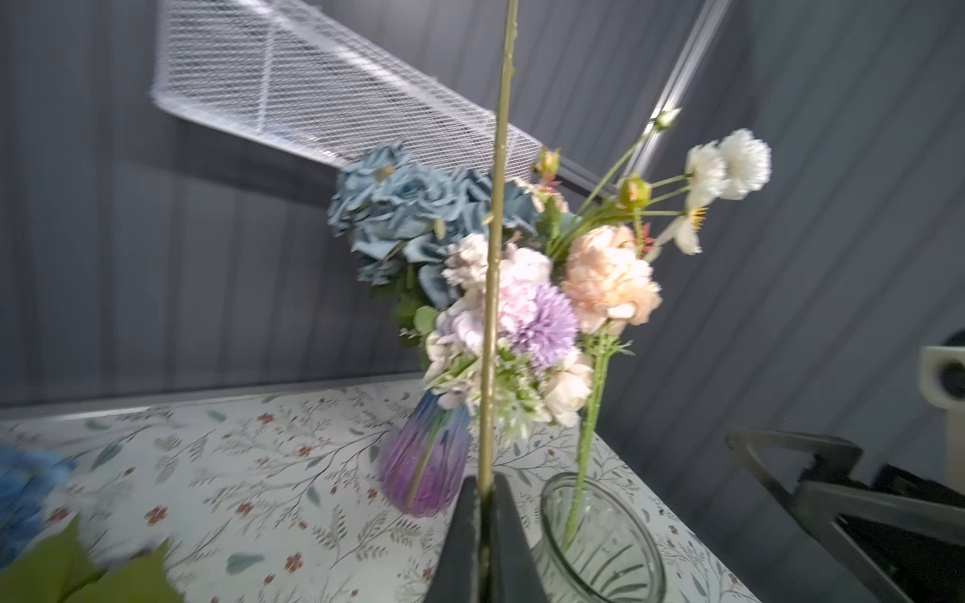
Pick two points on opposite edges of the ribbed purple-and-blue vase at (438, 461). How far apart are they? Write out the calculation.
Real size ≈ 9.4 cm
Edges: (395, 442), (463, 472)
Size in the image = √((463 − 395)² + (472 − 442)²) = 74 px
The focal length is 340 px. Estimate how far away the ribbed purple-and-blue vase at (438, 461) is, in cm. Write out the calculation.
Distance from the camera = focal length × real size ÷ size in the image = 340 × 9.4 ÷ 74 = 43.2 cm
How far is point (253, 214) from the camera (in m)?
0.427
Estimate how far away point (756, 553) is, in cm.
58.4
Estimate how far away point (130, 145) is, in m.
0.340
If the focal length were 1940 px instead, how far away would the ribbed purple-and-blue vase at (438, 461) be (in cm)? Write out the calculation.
Distance from the camera = focal length × real size ÷ size in the image = 1940 × 9.4 ÷ 74 = 246.4 cm
